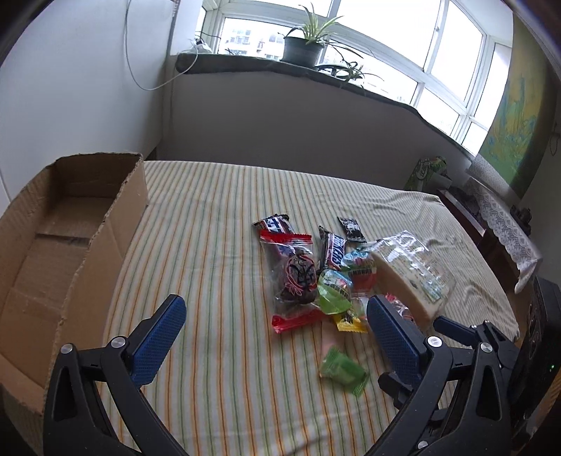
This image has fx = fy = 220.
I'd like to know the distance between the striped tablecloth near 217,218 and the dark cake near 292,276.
5 inches
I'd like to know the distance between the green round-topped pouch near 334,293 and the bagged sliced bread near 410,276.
4 inches
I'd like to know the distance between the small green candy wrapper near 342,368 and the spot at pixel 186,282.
6 inches
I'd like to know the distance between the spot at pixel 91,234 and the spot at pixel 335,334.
10 inches
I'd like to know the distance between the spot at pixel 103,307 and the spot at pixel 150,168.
9 inches
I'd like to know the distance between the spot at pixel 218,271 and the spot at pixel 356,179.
32 inches
